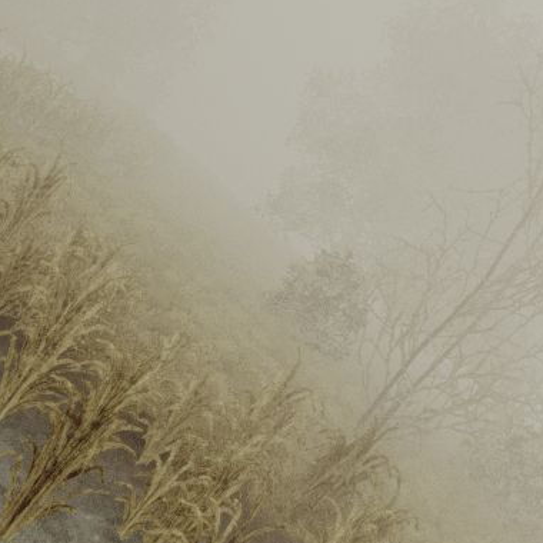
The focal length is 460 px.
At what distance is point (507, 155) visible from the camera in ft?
76.2

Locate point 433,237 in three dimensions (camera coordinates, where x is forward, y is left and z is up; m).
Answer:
(26.04, -9.27, 2.01)

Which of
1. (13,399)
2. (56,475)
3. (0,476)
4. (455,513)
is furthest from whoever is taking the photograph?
(455,513)

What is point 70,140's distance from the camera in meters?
13.8

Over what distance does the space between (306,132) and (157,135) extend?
890 cm

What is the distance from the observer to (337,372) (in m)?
12.8

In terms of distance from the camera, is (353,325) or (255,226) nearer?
(353,325)

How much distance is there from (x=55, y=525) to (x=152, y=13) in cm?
3336

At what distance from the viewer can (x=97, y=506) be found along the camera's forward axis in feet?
15.3

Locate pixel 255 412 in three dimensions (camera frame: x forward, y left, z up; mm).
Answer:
(6311, 222, -1875)

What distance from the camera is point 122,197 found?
44.4ft

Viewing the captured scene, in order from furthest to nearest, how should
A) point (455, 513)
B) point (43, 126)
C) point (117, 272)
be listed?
point (43, 126) → point (455, 513) → point (117, 272)

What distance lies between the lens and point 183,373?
7393 mm

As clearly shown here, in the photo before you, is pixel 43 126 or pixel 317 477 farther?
pixel 43 126

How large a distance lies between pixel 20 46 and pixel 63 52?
254cm

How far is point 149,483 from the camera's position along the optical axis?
4422 millimetres

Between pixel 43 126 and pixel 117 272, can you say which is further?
pixel 43 126

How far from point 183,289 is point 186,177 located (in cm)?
1838

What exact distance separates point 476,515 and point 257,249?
48.6 feet

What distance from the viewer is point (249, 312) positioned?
1263 cm

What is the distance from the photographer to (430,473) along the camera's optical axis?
1119 cm

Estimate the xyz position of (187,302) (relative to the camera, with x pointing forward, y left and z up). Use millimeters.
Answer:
(10333, 1877, -649)
